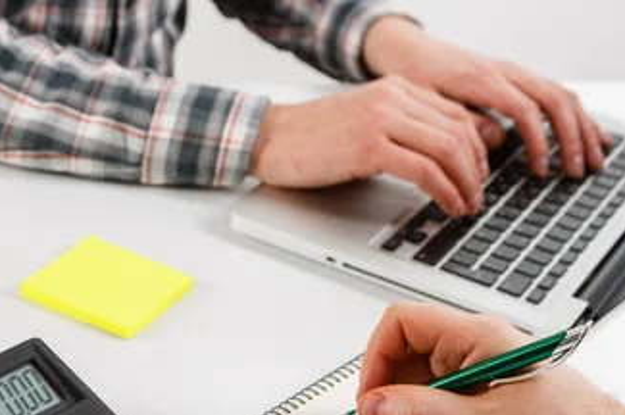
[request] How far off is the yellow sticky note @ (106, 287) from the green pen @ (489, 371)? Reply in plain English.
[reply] My estimate is 231 mm.
